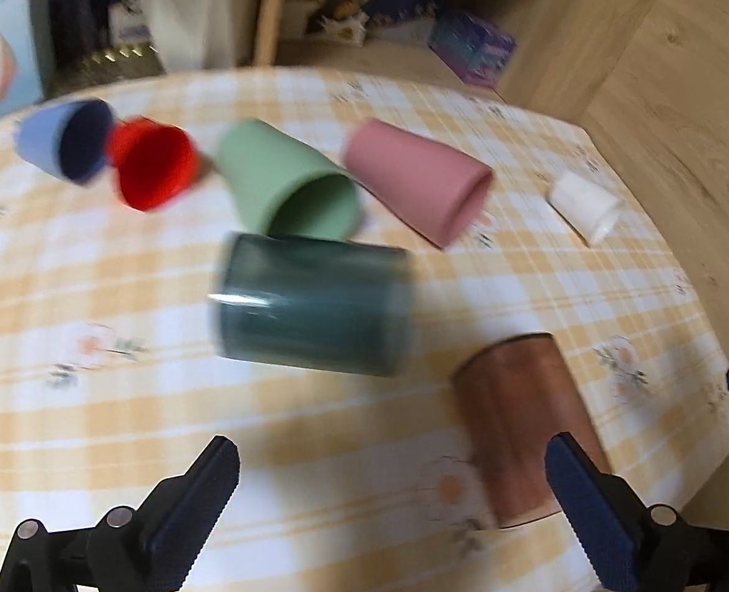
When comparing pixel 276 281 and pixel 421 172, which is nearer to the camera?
pixel 276 281

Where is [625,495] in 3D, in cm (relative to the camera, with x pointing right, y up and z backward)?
(6.1, -4.6, -6.5)

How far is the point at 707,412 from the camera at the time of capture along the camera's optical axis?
0.268 meters

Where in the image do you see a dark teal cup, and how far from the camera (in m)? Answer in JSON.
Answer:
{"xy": [312, 313], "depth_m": 0.168}

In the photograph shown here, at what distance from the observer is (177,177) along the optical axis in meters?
0.259

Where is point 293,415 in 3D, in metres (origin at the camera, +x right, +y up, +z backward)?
(-0.039, -0.063, -0.194)

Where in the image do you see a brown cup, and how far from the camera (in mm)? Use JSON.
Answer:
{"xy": [523, 430], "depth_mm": 177}

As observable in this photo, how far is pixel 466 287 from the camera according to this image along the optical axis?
0.900 feet

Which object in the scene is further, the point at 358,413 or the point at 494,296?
the point at 494,296

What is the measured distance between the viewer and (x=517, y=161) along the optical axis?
16.26 inches

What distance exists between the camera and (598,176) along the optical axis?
474 mm

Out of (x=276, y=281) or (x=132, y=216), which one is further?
(x=132, y=216)

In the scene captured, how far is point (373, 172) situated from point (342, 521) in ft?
0.756

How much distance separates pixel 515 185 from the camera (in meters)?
0.377

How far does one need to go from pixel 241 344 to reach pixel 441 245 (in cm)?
17.3

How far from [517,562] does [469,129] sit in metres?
0.448

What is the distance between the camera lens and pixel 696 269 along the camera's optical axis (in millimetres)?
389

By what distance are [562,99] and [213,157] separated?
56.1 centimetres

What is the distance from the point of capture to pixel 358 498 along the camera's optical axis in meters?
0.176
